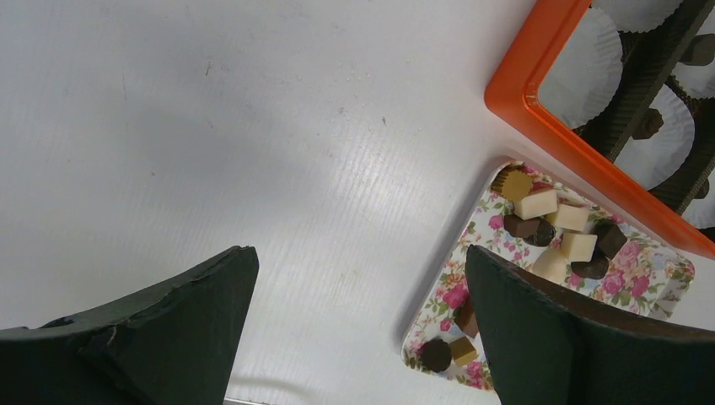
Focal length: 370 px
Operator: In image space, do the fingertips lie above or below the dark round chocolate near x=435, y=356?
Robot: Above.
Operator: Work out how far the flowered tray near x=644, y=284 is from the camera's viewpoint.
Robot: 406 millimeters.
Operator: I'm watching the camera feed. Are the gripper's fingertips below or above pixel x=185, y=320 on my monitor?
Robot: Above.
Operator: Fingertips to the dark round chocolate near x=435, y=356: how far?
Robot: 238 millimeters.
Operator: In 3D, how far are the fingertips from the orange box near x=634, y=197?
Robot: 292 millimeters.
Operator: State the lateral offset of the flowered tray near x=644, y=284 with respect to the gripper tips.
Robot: 318 millimeters right.
